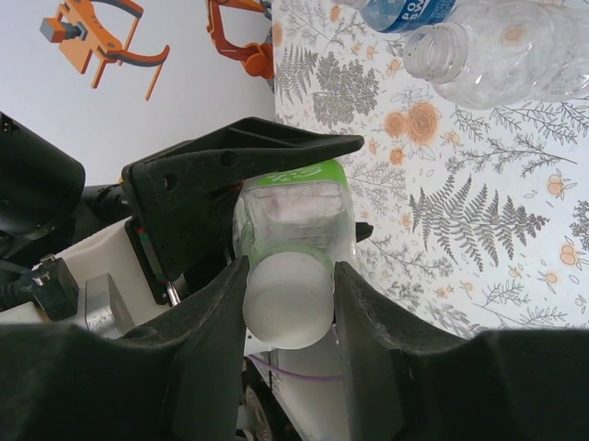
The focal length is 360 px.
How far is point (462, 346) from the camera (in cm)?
4.1
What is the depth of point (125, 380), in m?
0.046
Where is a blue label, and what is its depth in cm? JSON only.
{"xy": [418, 13], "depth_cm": 25.9}
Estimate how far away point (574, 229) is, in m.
0.290
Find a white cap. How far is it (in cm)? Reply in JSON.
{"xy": [289, 293], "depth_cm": 12.6}
